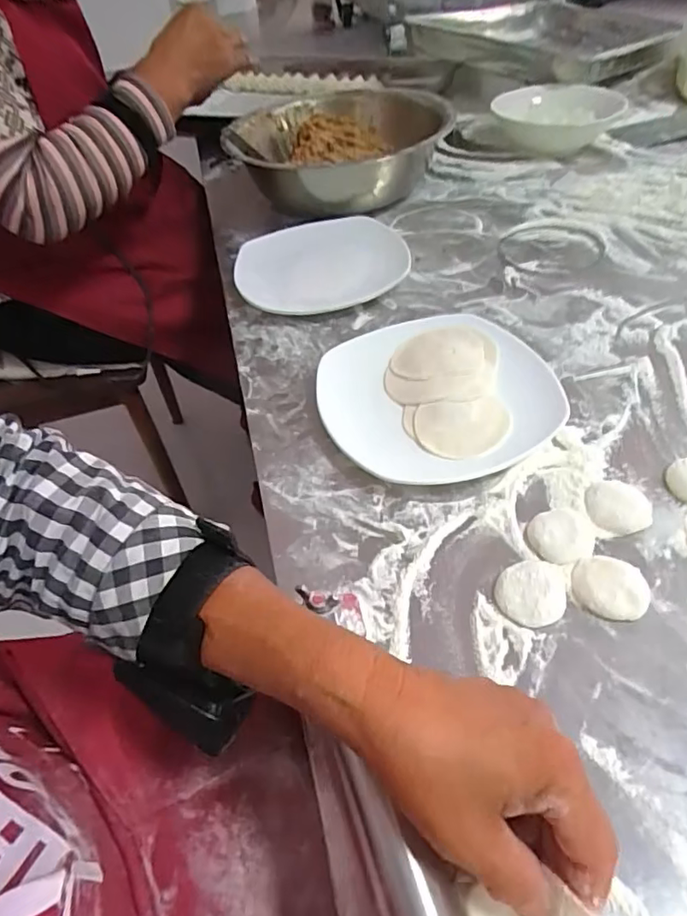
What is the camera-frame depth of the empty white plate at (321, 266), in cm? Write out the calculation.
Edge pixels: (234, 285), (409, 250)
Actual size parallel to the image plane ≈ 19.1 cm
Size in pixels = √((409 - 234)² + (285 - 250)²) = 178 px
Focal length ≈ 550 px
Distance from the camera = focal length · actual size / size in pixels = 550 · 19.1 / 178 = 59.0 cm
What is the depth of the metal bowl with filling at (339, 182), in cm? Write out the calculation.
Edge pixels: (221, 145), (453, 122)
Actual size parallel to the image plane ≈ 30.6 cm
Size in pixels = √((453 - 221)² + (145 - 122)²) = 233 px
Distance from the camera = focal length · actual size / size in pixels = 550 · 30.6 / 233 = 72.2 cm
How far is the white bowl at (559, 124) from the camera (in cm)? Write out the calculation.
Edge pixels: (490, 107), (628, 107)
Actual size parallel to the image plane ≈ 19.7 cm
Size in pixels = 628 - 490 = 138 px
Distance from the camera = focal length · actual size / size in pixels = 550 · 19.7 / 138 = 78.5 cm
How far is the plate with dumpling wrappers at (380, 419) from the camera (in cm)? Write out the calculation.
Edge pixels: (316, 402), (569, 403)
Actual size parallel to the image plane ≈ 20.2 cm
Size in pixels = √((569 - 316)² + (403 - 402)²) = 253 px
Distance from the camera = focal length · actual size / size in pixels = 550 · 20.2 / 253 = 43.9 cm
